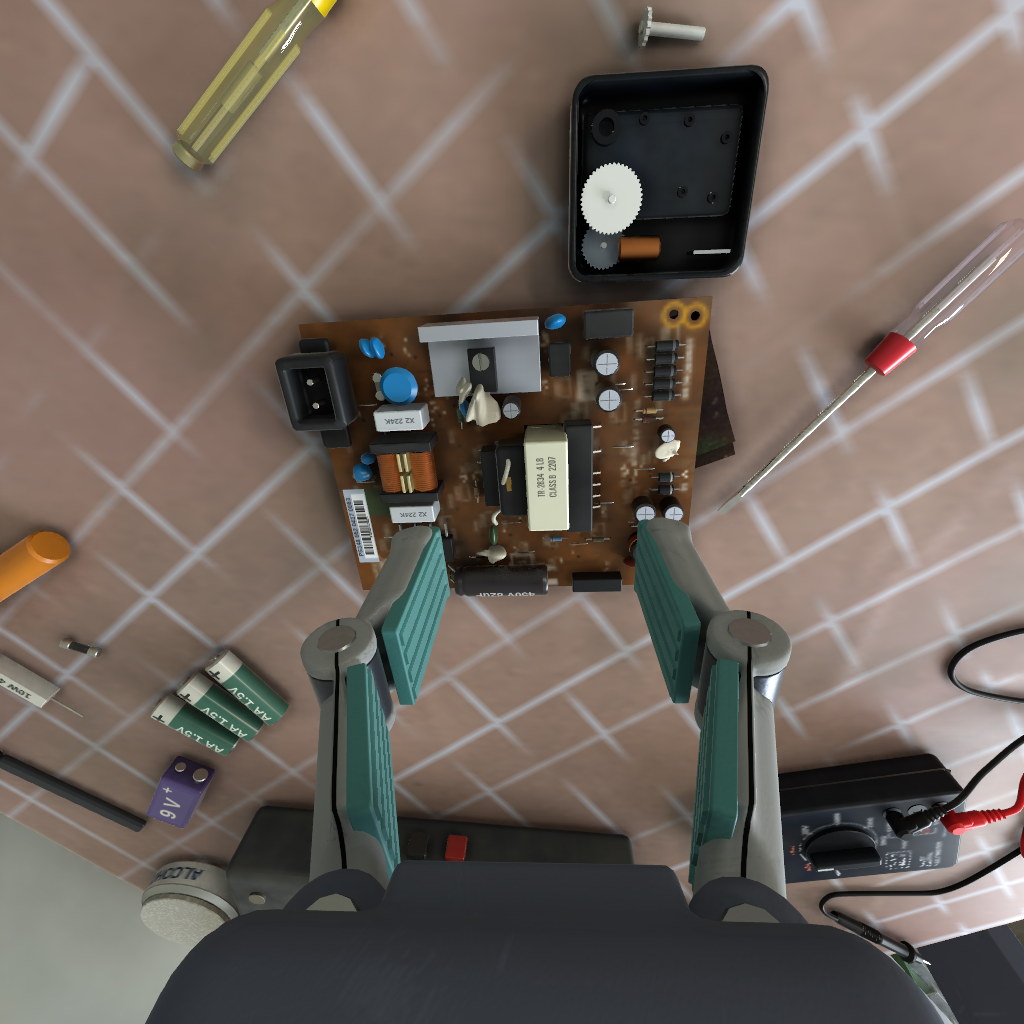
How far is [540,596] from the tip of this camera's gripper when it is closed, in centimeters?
11.2

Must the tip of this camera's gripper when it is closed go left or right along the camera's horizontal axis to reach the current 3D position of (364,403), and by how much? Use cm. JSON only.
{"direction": "left", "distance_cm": 6.6}

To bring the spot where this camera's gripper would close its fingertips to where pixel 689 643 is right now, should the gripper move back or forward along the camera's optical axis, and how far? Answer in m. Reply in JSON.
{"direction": "back", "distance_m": 0.033}

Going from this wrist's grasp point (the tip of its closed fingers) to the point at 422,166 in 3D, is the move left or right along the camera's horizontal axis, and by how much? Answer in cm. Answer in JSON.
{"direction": "left", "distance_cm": 3.9}

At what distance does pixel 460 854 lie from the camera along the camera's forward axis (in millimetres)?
298

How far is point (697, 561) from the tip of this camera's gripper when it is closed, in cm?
4.2

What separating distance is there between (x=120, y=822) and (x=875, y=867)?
488mm

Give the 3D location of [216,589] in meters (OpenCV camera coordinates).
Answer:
(-0.154, 0.040, 0.254)

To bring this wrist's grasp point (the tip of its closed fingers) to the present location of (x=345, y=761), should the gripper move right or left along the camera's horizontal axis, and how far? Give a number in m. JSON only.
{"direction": "left", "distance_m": 0.034}

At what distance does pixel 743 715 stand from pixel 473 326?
0.452 feet

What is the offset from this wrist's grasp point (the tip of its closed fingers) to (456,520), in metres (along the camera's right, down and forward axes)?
(-0.032, -0.016, 0.079)

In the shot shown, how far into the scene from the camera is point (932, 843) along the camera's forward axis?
273 mm

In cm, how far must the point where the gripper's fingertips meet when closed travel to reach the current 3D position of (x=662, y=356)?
9.7

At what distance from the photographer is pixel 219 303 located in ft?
0.632

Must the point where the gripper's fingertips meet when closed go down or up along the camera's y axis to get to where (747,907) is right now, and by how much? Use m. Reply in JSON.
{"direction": "down", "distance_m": 0.025}

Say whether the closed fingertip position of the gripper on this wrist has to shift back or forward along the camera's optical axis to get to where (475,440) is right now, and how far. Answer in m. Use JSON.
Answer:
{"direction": "forward", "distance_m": 0.062}

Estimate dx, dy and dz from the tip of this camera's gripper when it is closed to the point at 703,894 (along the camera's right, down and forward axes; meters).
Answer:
(0.015, 0.026, -0.077)

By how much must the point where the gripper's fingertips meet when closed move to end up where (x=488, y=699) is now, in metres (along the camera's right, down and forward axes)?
(-0.021, 0.087, 0.142)

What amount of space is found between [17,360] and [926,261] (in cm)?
36.1

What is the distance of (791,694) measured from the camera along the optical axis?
0.263m
